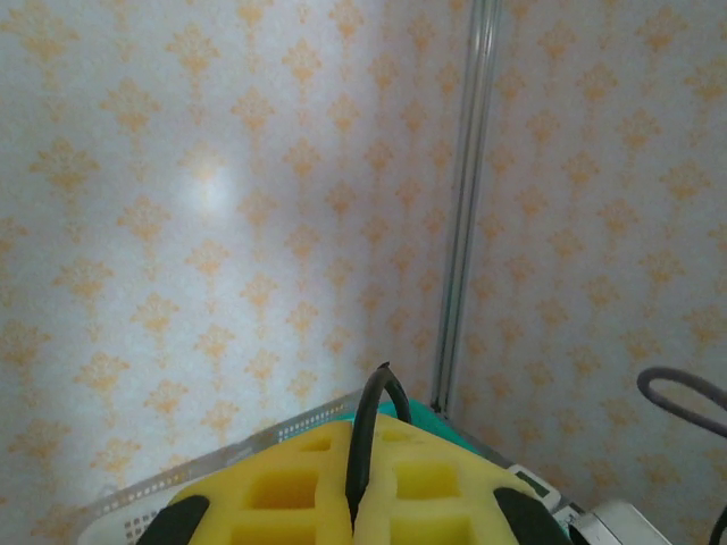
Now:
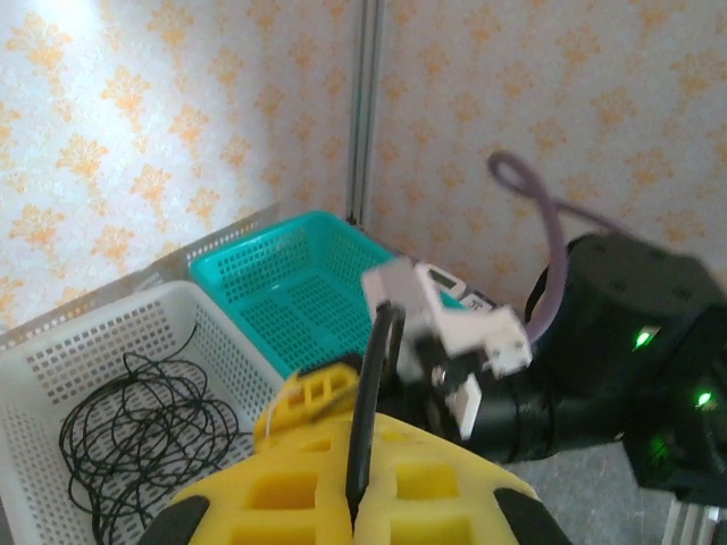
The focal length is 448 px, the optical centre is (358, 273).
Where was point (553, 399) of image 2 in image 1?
moved
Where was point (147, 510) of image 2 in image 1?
out of view
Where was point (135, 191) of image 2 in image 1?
[248, 371]
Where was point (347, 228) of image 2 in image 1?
[433, 420]
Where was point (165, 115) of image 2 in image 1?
[284, 309]
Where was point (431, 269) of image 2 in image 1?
[520, 471]
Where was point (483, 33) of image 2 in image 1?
[566, 250]
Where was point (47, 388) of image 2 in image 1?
out of view
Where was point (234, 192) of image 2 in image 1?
[330, 375]
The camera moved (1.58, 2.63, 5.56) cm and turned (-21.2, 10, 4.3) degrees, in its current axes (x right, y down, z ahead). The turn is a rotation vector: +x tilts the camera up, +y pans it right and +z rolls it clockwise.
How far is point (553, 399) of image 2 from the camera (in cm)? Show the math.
In image 1: it moved, so can't triangulate
Estimated depth ~ 22.7 cm
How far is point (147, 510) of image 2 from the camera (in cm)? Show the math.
In image 1: out of view, so can't triangulate
Estimated depth ~ 48.5 cm
